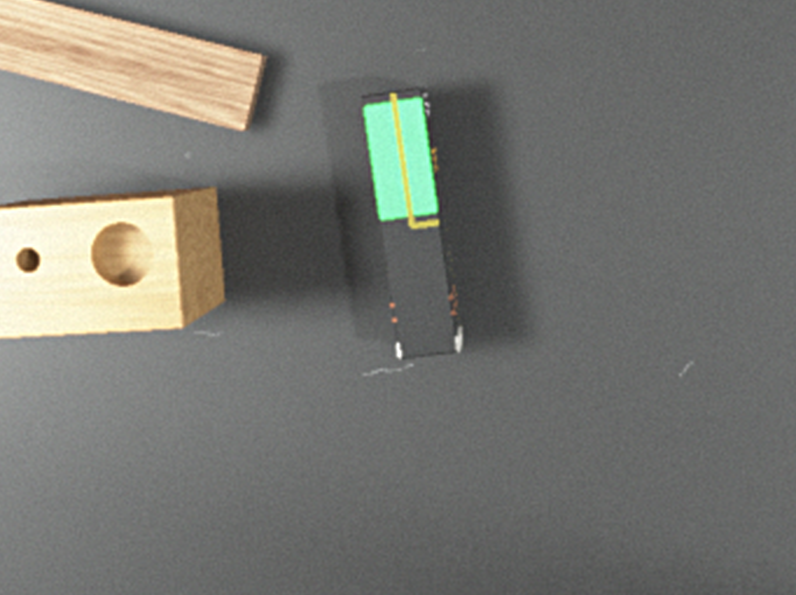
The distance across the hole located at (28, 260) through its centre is 0.9 cm.
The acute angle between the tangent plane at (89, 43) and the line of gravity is 90°.
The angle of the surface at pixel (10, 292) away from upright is 90°.
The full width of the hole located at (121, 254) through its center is 2.1 cm.
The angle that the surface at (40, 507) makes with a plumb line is 90°.
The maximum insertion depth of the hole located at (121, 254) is 1.1 cm.
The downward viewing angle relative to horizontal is 81°.
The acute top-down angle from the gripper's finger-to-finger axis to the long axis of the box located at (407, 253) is 82°.
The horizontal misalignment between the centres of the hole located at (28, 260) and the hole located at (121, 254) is 3.1 cm.
